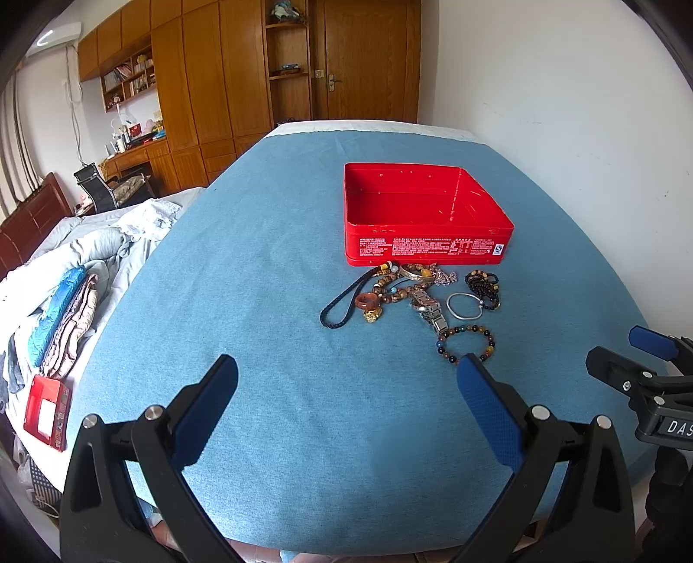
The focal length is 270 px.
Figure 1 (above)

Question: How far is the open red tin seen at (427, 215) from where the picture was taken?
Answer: I'd say 0.452 m.

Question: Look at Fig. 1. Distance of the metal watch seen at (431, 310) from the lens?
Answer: It's about 0.295 m away.

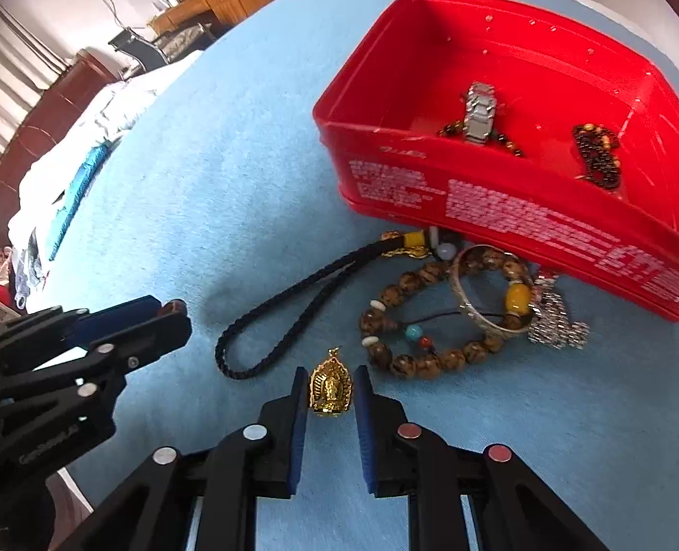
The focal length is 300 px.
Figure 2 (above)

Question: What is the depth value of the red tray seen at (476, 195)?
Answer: Depth: 0.108 m.

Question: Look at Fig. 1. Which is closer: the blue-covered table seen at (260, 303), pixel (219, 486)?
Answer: Pixel (219, 486) is closer.

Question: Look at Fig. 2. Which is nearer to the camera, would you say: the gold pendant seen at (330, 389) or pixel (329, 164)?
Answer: The gold pendant seen at (330, 389) is closer to the camera.

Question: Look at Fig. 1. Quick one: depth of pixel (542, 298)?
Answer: Depth: 0.309 m.

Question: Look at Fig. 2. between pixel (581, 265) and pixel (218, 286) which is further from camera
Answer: pixel (218, 286)

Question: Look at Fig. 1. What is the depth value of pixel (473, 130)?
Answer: It's 1.111 m away.

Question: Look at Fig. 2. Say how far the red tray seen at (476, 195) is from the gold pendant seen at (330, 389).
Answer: Approximately 0.099 m.

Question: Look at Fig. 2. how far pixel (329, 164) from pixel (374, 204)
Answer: Best guess: 0.054 m.

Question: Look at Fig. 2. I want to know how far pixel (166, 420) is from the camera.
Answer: It's roughly 0.146 m from the lens.

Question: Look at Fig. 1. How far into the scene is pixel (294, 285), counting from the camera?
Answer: That's 0.332 m.

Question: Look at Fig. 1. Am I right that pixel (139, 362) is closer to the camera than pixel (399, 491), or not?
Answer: No

